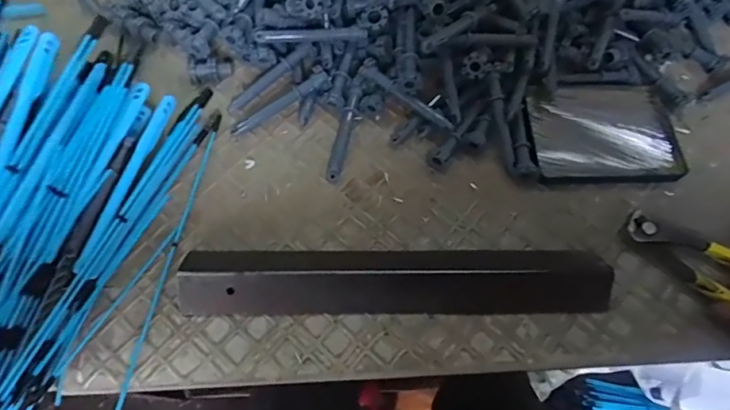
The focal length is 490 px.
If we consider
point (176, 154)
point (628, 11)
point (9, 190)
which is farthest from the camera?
point (628, 11)

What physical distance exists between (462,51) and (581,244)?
0.635ft

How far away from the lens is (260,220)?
38.9cm

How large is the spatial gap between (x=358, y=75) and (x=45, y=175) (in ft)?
0.821

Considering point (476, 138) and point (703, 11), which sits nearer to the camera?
point (476, 138)

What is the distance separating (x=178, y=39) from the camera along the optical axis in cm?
43.9

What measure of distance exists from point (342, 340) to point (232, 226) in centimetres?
12.5

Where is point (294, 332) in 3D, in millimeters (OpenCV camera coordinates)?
(-52, 94, 357)

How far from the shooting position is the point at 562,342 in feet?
1.194

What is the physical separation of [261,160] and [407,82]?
13.8cm

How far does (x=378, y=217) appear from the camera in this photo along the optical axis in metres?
0.396

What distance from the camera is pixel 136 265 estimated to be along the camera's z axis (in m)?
0.371

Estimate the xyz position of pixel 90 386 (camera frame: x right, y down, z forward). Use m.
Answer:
(-0.190, 0.126, 0.333)

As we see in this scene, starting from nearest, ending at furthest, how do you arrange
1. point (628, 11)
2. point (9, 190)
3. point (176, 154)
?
point (9, 190) < point (176, 154) < point (628, 11)

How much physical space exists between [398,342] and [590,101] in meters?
0.274

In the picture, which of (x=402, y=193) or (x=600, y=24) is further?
(x=600, y=24)

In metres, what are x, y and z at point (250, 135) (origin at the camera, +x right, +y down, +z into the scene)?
(-0.100, -0.061, 0.422)

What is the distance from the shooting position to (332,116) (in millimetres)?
431

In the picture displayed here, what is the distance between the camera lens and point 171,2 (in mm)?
429

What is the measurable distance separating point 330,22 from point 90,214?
25.5 cm

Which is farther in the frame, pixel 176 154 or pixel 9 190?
pixel 176 154

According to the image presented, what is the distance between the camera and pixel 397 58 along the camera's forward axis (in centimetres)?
43.0

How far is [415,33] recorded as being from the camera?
43.0 centimetres
